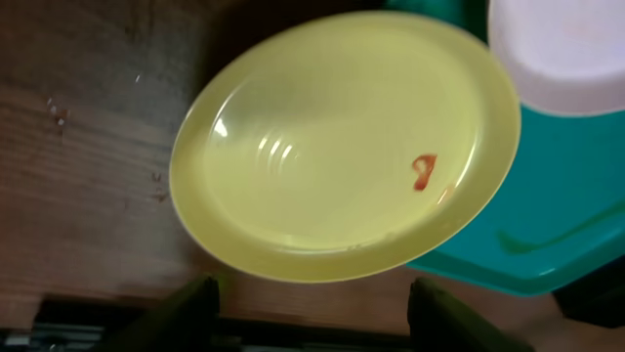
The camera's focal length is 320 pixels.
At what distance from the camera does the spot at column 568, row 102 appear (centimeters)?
18.9 centimeters.
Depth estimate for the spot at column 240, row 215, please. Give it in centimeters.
20.1 centimeters.
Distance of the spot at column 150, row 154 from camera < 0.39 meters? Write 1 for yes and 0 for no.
1
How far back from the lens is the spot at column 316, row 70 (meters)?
0.150 meters.
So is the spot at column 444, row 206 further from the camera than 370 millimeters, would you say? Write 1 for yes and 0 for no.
0
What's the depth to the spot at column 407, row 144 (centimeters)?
18.7 centimeters.
